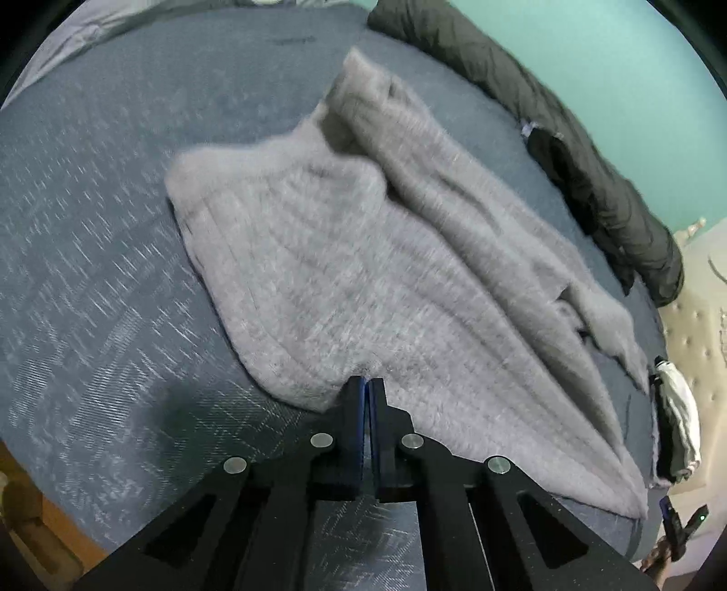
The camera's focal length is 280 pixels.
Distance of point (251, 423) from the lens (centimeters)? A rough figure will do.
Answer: about 12 cm
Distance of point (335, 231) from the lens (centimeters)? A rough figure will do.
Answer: about 16 cm
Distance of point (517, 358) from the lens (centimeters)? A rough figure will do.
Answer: about 19 cm
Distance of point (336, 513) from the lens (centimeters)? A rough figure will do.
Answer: about 12 cm
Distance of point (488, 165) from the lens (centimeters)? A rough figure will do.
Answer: about 38 cm
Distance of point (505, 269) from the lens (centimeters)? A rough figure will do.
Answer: about 20 cm
